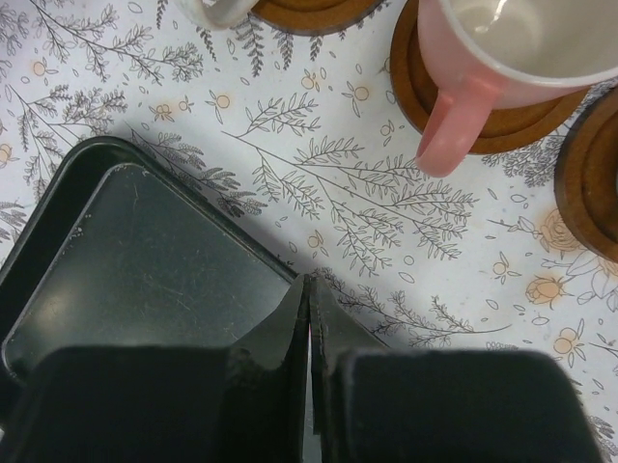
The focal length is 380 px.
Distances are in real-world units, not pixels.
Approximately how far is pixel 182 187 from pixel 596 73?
202mm

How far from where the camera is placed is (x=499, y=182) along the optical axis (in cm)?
22.5

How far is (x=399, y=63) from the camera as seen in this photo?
8.39 inches

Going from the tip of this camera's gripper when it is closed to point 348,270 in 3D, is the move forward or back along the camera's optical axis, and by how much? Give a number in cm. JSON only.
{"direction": "forward", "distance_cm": 9.8}

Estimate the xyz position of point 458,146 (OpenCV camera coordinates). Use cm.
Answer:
(5.2, -3.2, 13.4)

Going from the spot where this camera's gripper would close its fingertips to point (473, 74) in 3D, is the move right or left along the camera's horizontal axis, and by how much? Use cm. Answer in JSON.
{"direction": "right", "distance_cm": 5.5}

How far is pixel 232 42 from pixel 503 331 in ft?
0.82

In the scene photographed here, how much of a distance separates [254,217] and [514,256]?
0.543 ft

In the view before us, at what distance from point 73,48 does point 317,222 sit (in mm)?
201

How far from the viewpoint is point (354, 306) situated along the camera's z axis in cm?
25.1

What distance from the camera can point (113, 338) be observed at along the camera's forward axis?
11.09 inches

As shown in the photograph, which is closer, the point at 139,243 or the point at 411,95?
the point at 411,95

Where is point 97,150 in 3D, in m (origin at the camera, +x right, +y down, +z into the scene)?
(-0.137, -0.054, 0.238)

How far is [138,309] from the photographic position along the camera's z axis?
0.28 meters

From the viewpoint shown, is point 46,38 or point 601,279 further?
point 46,38

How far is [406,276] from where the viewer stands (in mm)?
242

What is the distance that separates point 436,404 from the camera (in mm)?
31

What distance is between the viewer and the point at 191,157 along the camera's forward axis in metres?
0.25

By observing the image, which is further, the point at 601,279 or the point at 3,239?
the point at 3,239

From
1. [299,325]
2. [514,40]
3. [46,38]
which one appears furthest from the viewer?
[46,38]

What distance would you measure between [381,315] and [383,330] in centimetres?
1.0

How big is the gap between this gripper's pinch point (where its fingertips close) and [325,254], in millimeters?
99

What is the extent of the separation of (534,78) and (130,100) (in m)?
0.24

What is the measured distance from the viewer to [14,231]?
0.921 feet

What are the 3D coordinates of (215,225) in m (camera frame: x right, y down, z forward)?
(-0.065, -0.007, 0.256)

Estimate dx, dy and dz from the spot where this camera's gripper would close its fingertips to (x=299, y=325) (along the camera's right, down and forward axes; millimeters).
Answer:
(-2, 4, -56)

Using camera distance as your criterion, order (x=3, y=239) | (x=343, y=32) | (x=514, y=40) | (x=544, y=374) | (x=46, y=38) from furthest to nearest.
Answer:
(x=3, y=239) → (x=46, y=38) → (x=343, y=32) → (x=514, y=40) → (x=544, y=374)
